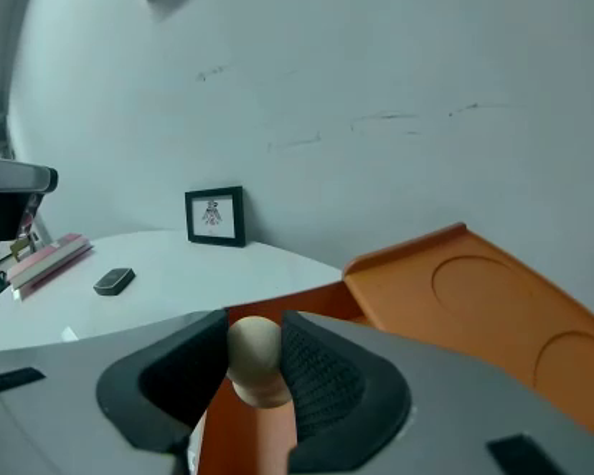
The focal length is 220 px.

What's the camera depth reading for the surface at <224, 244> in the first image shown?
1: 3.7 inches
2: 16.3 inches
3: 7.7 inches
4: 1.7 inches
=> 2
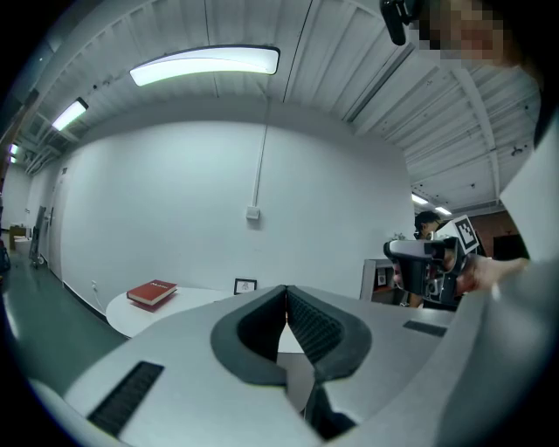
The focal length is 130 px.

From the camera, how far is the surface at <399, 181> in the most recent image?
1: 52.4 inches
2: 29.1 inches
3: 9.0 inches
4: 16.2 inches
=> 1
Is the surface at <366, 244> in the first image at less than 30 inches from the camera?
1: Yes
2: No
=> 1
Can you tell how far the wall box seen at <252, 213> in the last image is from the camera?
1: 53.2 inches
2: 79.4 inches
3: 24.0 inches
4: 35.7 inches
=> 4
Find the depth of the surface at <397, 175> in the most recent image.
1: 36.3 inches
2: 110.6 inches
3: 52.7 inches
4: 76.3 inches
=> 3
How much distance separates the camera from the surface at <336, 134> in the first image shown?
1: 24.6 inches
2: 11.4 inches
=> 2
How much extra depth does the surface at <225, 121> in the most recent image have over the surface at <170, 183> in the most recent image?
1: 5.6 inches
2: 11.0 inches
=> 1
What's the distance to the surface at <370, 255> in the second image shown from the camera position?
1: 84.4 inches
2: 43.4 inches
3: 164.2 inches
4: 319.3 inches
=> 2
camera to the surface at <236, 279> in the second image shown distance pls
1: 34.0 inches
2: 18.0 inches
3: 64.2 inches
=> 1
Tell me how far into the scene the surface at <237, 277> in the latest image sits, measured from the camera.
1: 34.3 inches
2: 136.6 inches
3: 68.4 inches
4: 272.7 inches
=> 1
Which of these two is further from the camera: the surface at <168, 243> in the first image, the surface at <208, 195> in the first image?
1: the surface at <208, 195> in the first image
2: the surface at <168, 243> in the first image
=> 2
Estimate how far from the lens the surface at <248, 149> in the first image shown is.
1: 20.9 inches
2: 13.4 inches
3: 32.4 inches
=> 2
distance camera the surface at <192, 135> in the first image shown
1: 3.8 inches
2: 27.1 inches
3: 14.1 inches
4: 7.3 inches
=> 3
